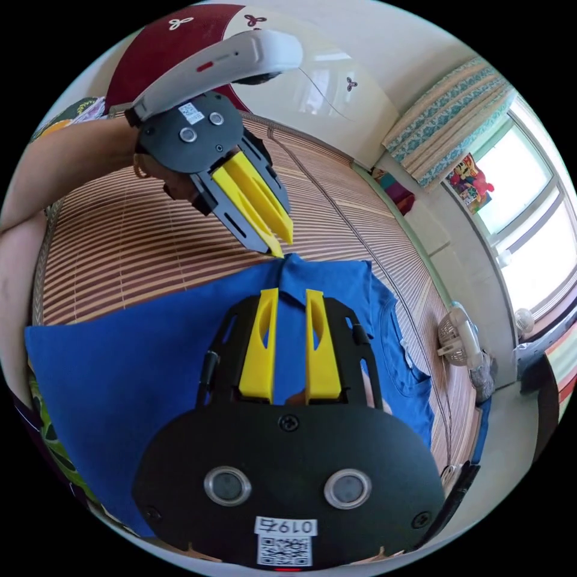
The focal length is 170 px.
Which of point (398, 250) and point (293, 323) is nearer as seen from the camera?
point (293, 323)

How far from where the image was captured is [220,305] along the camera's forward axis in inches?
9.75

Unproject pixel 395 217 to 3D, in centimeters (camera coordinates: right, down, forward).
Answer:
(97.1, -69.2, 128.8)

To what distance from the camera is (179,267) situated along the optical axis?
245 mm

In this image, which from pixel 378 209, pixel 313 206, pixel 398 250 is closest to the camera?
pixel 313 206

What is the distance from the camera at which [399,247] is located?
90.9 cm

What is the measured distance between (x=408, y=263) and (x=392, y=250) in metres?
0.194

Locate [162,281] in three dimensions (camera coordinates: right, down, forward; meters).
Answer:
(-0.203, -0.017, 0.222)

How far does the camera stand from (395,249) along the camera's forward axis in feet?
2.750

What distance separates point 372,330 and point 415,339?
1.028ft

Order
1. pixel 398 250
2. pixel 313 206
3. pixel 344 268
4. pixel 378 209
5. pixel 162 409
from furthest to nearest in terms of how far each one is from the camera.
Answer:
pixel 378 209, pixel 398 250, pixel 313 206, pixel 344 268, pixel 162 409

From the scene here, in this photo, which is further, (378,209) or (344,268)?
(378,209)

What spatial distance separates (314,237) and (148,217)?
16.54 inches

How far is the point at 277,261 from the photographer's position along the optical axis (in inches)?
12.39

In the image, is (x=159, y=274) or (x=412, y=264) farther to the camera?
(x=412, y=264)

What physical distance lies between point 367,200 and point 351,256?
78.0 centimetres

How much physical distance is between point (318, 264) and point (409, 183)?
201.0cm

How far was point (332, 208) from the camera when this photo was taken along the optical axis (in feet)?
2.121

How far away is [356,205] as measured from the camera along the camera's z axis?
823mm

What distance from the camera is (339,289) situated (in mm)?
393

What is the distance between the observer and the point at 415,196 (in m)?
1.396

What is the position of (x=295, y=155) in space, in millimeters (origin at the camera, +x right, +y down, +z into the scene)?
(29, -779, 780)

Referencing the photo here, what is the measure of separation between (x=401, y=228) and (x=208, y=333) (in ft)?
5.162
